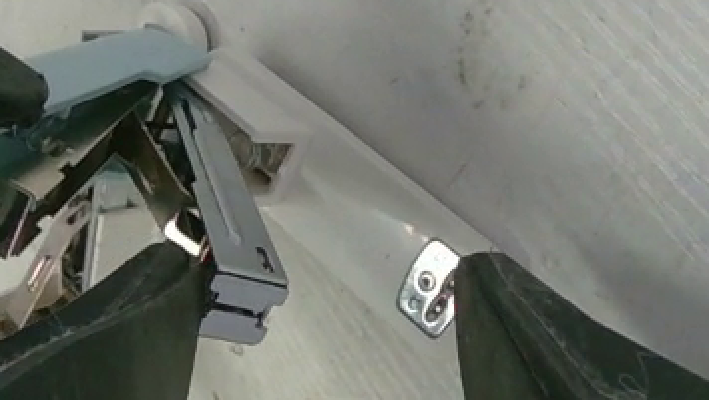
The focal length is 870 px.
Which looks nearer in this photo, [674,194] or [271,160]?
[674,194]

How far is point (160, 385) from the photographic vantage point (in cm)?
12.2

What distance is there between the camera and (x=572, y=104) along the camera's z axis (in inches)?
6.89

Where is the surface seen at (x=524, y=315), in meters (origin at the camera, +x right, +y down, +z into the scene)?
(0.021, 0.014, 0.109)

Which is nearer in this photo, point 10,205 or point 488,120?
point 10,205

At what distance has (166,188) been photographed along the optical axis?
0.537ft

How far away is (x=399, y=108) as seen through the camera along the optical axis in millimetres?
208

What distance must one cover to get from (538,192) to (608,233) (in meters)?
0.018

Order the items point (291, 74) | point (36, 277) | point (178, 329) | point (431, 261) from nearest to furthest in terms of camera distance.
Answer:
point (178, 329) → point (431, 261) → point (291, 74) → point (36, 277)

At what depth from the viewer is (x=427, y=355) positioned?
0.690 ft

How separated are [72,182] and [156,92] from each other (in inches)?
1.39

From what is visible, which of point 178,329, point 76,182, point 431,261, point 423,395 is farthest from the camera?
point 423,395

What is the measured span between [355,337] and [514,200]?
0.209 ft

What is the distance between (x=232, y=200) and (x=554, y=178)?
68 mm

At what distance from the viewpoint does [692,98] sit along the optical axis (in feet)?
0.518

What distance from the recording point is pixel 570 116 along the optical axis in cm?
17.6

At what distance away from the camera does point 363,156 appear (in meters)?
0.204

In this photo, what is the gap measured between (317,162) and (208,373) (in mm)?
103

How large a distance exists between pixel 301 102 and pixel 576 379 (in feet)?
0.455

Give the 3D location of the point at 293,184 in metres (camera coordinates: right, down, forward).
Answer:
(-0.014, -0.004, 0.204)

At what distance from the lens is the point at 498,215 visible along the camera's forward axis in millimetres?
191

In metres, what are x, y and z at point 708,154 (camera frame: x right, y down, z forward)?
(0.064, -0.008, 0.157)

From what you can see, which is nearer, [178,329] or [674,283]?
[178,329]
